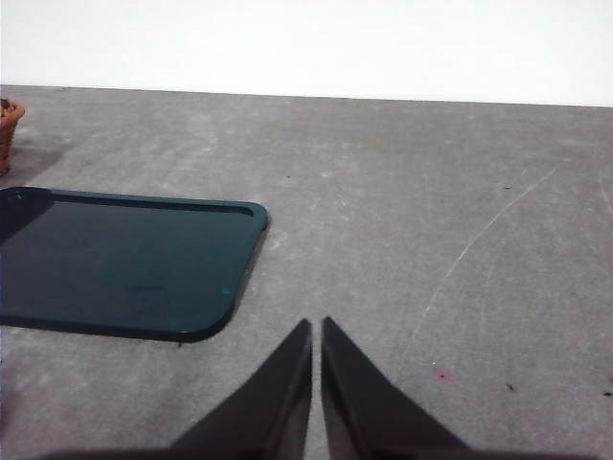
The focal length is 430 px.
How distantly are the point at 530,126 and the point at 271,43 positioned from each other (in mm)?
398

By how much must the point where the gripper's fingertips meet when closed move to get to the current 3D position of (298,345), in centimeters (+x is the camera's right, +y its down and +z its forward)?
(-0.5, -0.2, -2.0)

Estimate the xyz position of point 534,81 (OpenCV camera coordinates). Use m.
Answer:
(0.336, -0.224, 0.662)

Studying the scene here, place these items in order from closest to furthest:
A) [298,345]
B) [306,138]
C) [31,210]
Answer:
1. [298,345]
2. [31,210]
3. [306,138]

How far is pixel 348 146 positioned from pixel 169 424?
1.294 feet

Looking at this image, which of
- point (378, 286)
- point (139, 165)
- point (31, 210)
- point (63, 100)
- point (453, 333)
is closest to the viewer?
point (453, 333)

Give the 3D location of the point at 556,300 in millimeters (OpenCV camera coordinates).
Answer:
(171, 51, 306)

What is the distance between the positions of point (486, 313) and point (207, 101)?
55.1 cm

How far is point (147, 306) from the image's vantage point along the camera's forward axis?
11.43 inches

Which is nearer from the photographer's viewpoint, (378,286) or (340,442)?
(340,442)

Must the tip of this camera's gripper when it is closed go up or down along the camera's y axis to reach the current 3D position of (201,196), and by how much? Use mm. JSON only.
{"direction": "up", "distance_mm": 61}

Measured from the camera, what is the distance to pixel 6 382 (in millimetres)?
244

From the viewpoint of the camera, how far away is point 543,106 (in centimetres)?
67.1

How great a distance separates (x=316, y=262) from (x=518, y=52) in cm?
51.3

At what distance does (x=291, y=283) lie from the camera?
0.32 meters

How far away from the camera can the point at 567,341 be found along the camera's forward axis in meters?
0.27

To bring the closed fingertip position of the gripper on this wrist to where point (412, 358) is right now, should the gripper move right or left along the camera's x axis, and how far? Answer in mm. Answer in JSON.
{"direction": "right", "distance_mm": 58}

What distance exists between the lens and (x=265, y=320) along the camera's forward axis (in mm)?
287

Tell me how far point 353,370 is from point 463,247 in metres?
0.29

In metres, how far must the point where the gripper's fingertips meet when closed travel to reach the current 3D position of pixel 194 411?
0.14

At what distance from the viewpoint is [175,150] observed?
52.1 cm

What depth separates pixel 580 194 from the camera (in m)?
0.44

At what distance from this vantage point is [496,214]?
0.40 metres

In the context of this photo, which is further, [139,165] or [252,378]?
[139,165]

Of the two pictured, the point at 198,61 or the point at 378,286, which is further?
the point at 198,61

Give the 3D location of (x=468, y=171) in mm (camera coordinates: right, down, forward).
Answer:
(172, -64, 481)
